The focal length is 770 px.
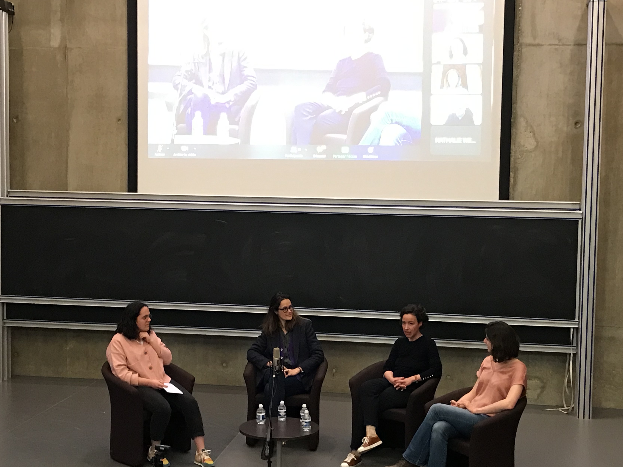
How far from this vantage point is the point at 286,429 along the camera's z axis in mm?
4434

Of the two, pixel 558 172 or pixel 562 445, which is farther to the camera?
pixel 558 172

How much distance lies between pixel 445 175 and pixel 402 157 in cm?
38

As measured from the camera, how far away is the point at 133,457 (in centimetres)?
476

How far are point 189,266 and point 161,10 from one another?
223 cm

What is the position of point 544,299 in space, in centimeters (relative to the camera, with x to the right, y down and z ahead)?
(182, 51, 604)

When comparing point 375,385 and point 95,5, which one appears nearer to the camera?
point 375,385

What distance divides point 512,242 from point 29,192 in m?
4.10

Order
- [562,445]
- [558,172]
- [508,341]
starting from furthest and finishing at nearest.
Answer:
[558,172] → [562,445] → [508,341]

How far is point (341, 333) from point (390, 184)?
1294 millimetres

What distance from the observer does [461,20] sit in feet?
20.5

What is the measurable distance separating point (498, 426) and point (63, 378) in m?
4.25

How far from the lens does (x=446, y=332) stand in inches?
244

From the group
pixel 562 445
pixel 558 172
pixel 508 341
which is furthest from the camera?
pixel 558 172

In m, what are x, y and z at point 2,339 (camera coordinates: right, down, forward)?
(-2.72, 0.93, 6.80)

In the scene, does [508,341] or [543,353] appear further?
[543,353]

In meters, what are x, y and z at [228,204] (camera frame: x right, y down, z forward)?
(-0.69, -0.24, 6.45)

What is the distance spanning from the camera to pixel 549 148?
6.20m

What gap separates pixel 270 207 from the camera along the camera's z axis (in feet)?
20.9

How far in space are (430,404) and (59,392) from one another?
11.0 ft

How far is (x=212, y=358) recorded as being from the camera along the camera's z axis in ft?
22.1

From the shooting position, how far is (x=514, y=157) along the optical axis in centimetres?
626

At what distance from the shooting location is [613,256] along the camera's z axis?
20.2 ft
